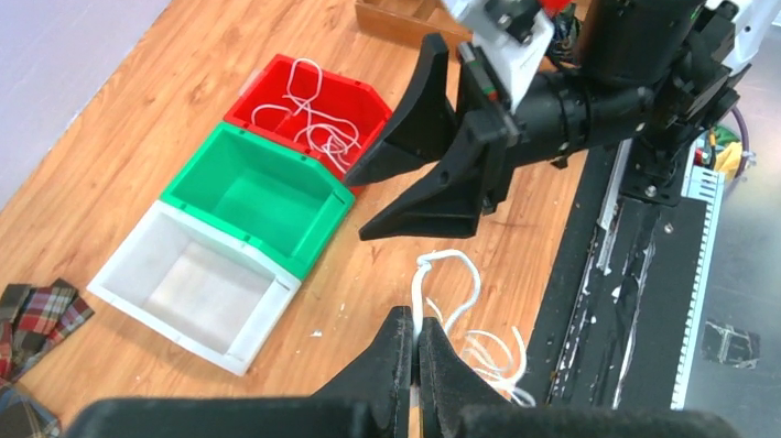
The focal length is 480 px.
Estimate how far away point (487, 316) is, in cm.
54.0
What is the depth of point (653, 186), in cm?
58.3
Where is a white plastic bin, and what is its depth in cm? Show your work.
Position in the image: (184, 277)
Edge pixels: (124, 241), (271, 329)
Apparent size = sqrt((271 - 124)^2 + (329 - 241)^2) = 171 px
Physical size ≈ 18.7 cm
Distance = focal length * physical size / apparent size = 480 * 18.7 / 171 = 52.5 cm
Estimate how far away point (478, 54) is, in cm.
26.8
